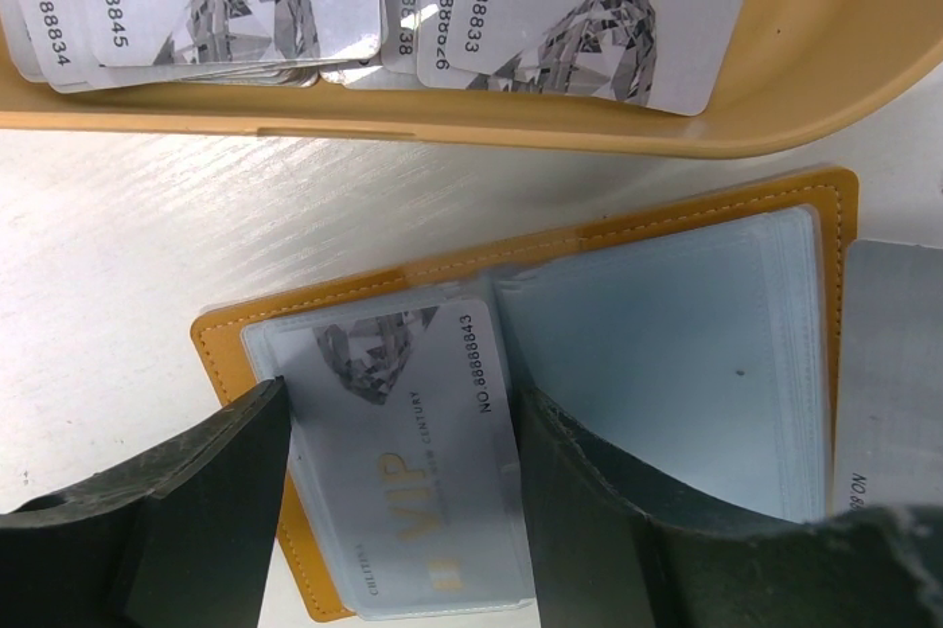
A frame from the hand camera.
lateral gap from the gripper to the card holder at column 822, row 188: 3.7 inches to the right.
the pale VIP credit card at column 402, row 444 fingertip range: 0.5 inches.
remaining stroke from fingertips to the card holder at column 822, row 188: 1.0 inches.
